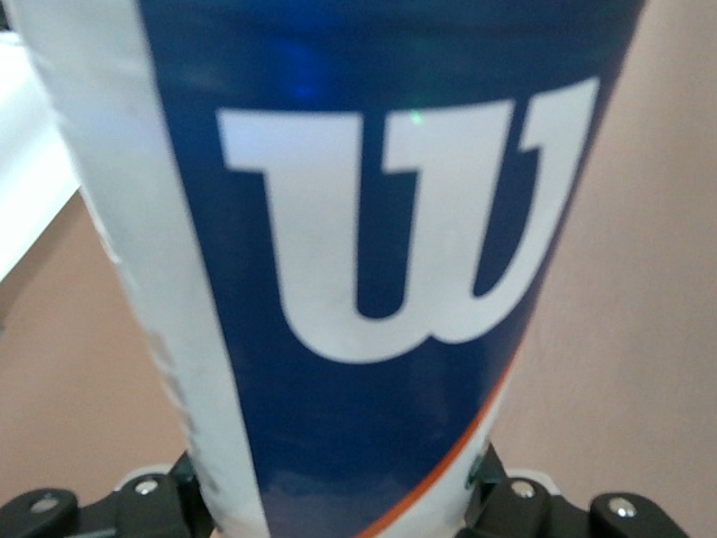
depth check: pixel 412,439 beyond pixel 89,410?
nope

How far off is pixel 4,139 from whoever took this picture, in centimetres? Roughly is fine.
50 cm

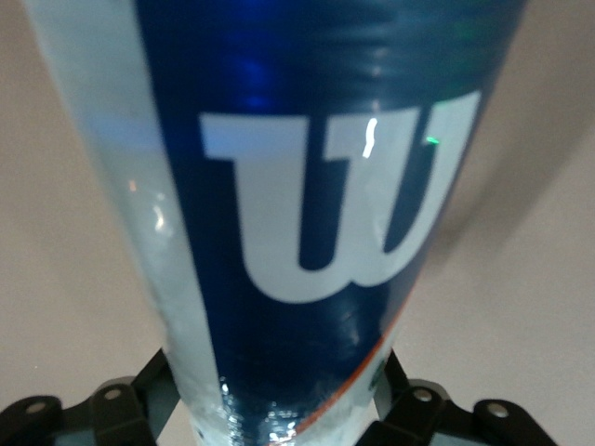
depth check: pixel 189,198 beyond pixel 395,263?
nope

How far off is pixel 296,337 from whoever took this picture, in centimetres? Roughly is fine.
10 cm

